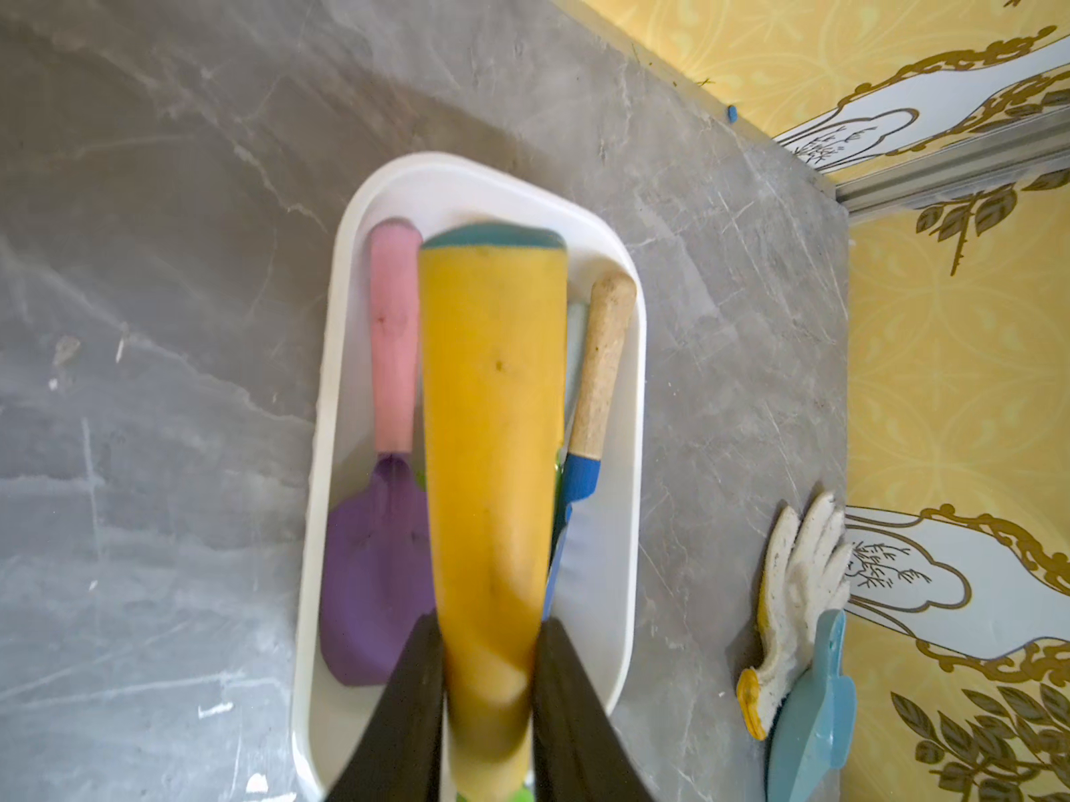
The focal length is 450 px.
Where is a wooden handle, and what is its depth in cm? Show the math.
Pixel: (613, 293)
Edge pixels: (578, 454), (618, 272)
Apparent size = sqrt((618 - 578)^2 + (454 - 272)^2) = 186 px
Physical size ≈ 8.7 cm
Depth = focal length * physical size / apparent size = 450 * 8.7 / 186 = 21.0 cm
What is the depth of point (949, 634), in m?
0.478
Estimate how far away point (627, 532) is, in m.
0.229
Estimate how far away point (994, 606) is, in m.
0.453
